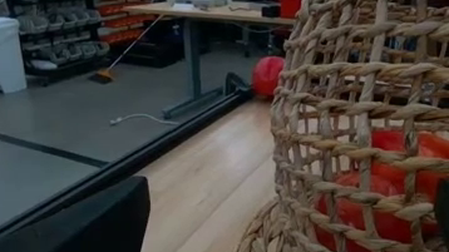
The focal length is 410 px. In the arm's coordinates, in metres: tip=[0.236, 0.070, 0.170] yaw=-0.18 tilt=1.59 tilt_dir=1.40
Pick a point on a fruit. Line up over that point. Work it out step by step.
Fruit: at (351, 213)
Going straight down, the gripper lands: below the picture
Offset right in the picture ~ 0.030 m
Offset up in the picture ~ 0.069 m
Picture right, in the arm's axes = (cos(yaw), sin(yaw)) = (cos(-0.18), sin(-0.18)) = (0.984, -0.179)
Picture up, in the arm's axes = (-sin(yaw), cos(yaw)) = (0.179, 0.984)
Move = offset right * picture right + offset up * picture up = 0.030 * (0.984, -0.179) + 0.069 * (0.179, 0.984) = (0.042, 0.063) m
Target = tip + move = (0.236, 0.070) + (0.042, 0.063) = (0.278, 0.133) m
Distance to move = sqrt(0.042**2 + 0.063**2) = 0.076 m
Lined up before moving (within 0.02 m)? 0.076 >= 0.02, so no
